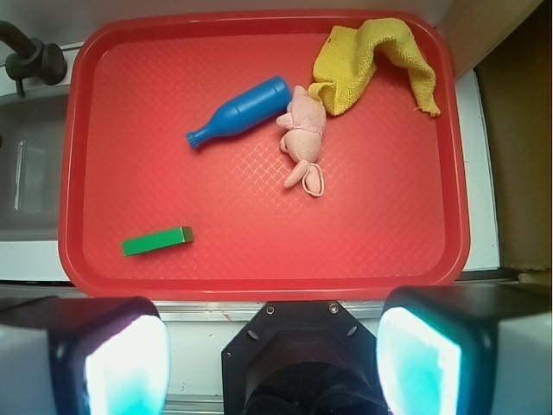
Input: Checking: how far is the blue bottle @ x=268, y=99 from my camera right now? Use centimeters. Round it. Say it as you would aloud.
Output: Twenty-eight centimetres
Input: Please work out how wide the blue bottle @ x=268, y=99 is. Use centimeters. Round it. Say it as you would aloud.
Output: Three centimetres
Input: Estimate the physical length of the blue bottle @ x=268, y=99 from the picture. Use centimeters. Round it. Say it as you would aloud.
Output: Eleven centimetres
